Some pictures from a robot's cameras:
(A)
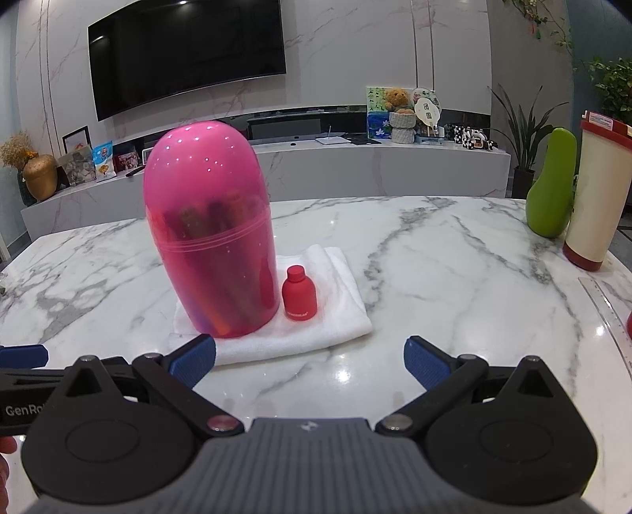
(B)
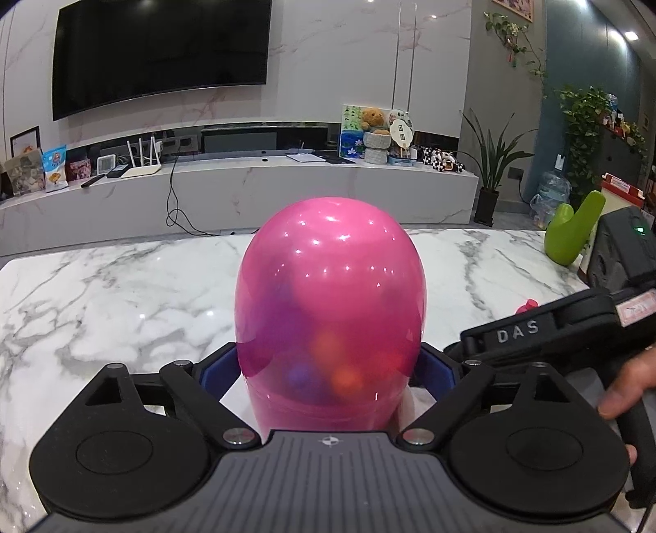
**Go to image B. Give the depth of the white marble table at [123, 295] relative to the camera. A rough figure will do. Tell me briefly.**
Somewhere near 297 mm.

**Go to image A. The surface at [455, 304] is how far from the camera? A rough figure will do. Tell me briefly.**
239 mm.

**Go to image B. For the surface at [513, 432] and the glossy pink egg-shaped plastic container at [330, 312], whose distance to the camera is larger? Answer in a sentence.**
The glossy pink egg-shaped plastic container at [330, 312], it's more distant.

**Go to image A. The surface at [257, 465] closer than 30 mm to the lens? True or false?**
false

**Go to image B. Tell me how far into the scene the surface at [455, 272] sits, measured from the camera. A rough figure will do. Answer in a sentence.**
It's about 393 mm away.

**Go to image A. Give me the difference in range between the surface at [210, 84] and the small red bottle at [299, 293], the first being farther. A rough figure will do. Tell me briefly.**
Around 1062 mm deeper.

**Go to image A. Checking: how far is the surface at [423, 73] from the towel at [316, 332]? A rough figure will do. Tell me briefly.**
Estimated: 1660 mm.

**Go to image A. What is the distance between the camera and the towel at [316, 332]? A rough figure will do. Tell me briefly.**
Looks like 213 mm.

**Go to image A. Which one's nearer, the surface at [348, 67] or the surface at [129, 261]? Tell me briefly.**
The surface at [129, 261], by the look of it.

